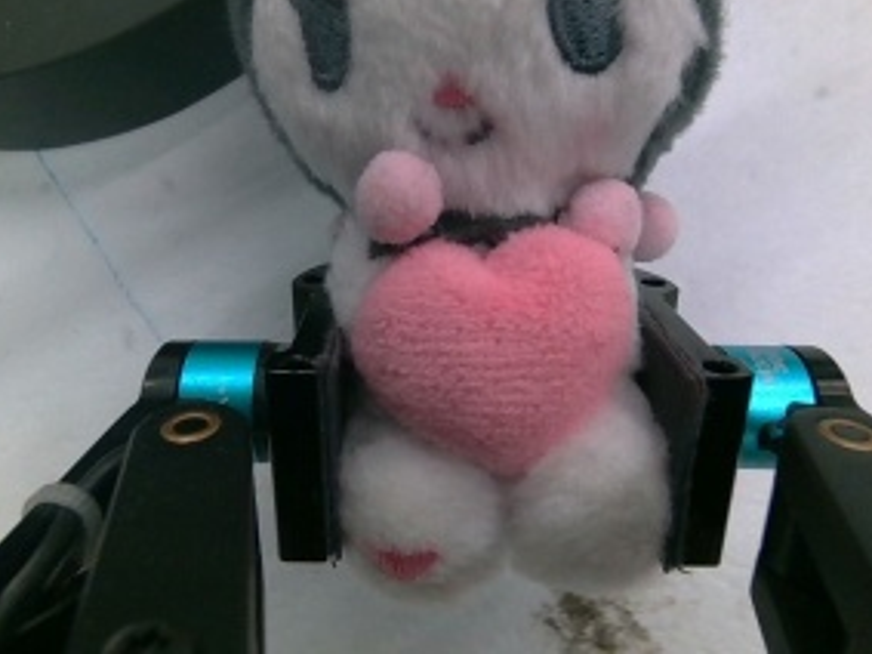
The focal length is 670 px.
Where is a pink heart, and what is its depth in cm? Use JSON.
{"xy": [491, 334], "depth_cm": 6.1}
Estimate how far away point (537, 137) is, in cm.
6.3
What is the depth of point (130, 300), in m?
0.14
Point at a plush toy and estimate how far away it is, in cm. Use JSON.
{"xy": [479, 47], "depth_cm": 5.9}
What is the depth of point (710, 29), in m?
0.06
